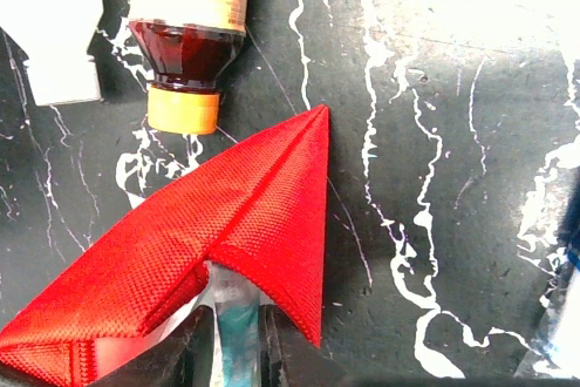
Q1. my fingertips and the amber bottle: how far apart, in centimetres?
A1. 10.3

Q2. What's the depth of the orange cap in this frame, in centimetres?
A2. 18.1

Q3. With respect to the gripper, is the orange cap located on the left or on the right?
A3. left

